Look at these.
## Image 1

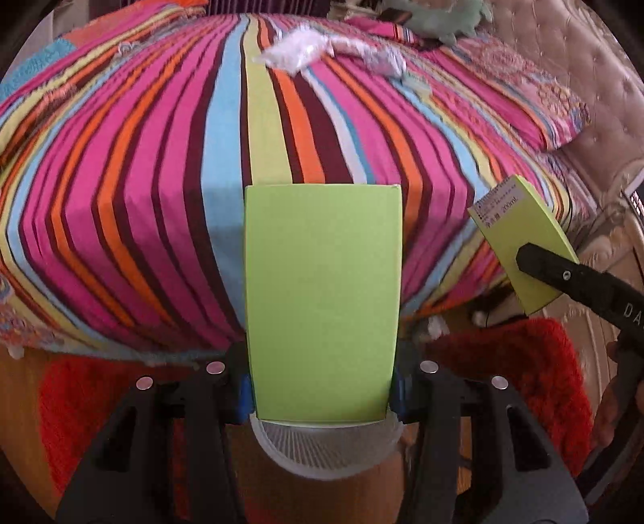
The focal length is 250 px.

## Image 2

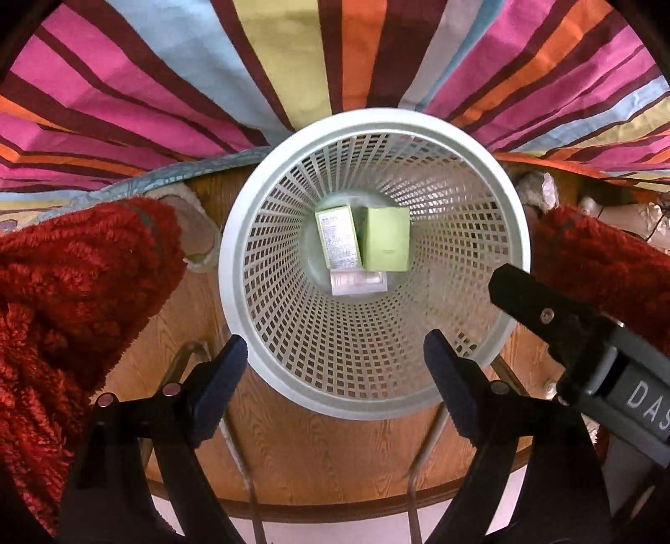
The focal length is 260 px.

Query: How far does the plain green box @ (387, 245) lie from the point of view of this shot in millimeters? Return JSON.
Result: {"result_mm": 327}
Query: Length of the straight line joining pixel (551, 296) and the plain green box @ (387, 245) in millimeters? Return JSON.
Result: {"result_mm": 266}
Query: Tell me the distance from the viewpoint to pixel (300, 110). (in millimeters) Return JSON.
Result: {"result_mm": 142}
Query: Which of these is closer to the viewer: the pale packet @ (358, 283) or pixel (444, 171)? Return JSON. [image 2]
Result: {"result": "pixel (444, 171)"}
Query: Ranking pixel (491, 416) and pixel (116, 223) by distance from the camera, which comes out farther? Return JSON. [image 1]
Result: {"result": "pixel (116, 223)"}
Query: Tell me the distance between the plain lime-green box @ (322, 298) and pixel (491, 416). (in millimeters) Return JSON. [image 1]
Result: {"result_mm": 62}
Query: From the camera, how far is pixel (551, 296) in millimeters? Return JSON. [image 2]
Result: {"result_mm": 65}
